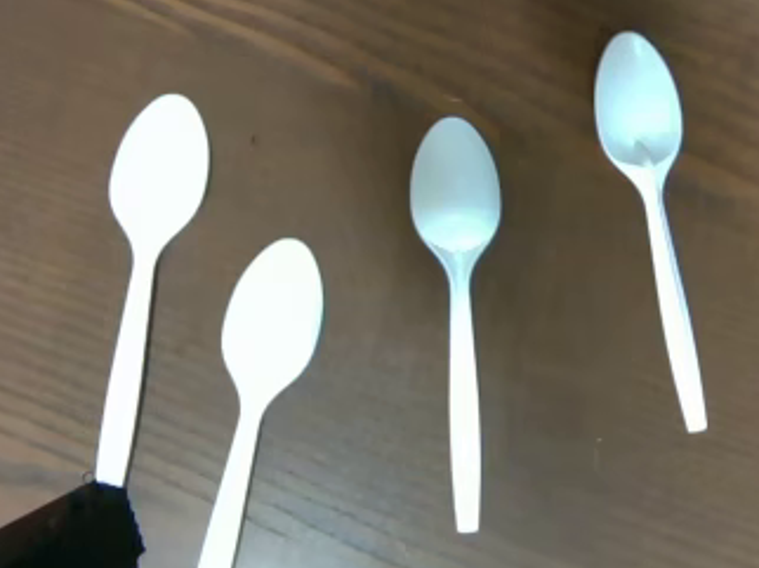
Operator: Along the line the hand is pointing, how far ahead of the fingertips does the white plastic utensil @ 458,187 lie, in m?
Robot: About 0.226 m
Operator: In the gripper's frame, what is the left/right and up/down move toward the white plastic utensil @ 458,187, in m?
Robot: 0.011 m left, 0.042 m down
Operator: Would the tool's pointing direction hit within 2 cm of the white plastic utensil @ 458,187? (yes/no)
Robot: No
